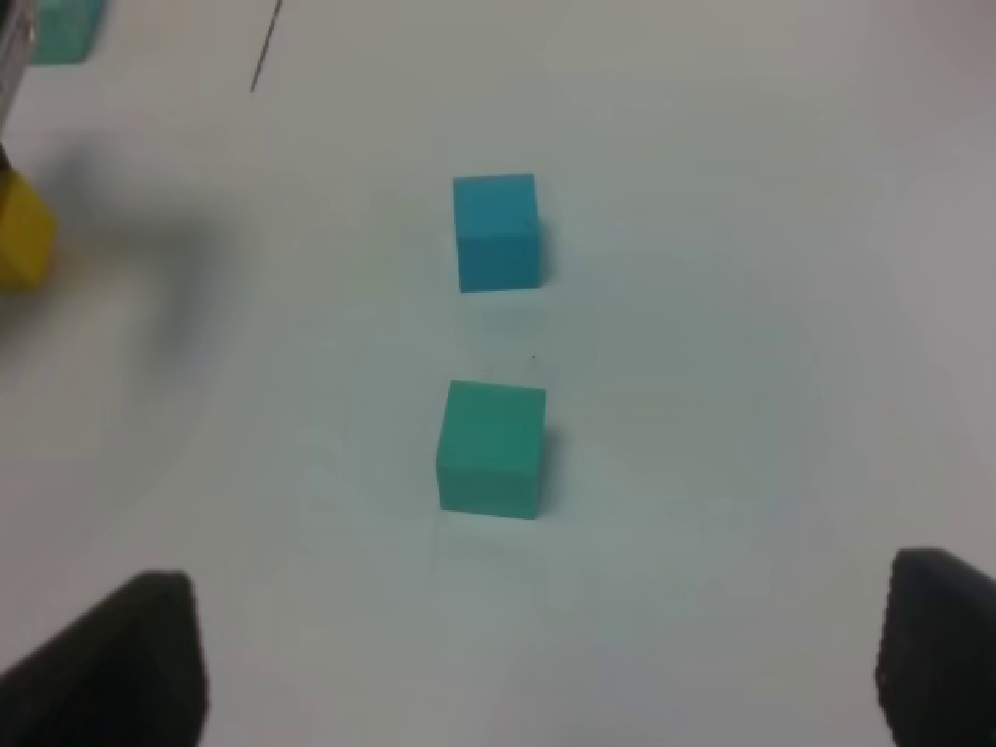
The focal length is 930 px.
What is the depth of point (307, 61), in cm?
59.2
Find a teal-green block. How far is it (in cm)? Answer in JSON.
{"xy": [56, 38], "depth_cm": 57.1}
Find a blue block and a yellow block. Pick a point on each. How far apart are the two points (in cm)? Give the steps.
Blue block: pixel (495, 209), depth ≈ 44.0 cm
Yellow block: pixel (25, 217), depth ≈ 44.7 cm
Difference in the image plane ≈ 22.2 cm
Depth difference = 44.7 − 44.0 = 0.7 cm
Distance = √(difference in the image plane² + depth difference²) = √(22.2² + 0.7²) = 22.2 cm
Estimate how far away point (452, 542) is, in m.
0.380
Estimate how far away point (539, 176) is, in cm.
51.9
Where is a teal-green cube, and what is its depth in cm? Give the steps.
Location: (489, 458)
Edges: (484, 514), (497, 384)
Apparent size = √((497 − 484)² + (514 − 384)²) = 131 px
Physical size ≈ 5.4 cm
Depth = focal length × physical size ÷ apparent size = 930 × 5.4 ÷ 131 = 38.3 cm
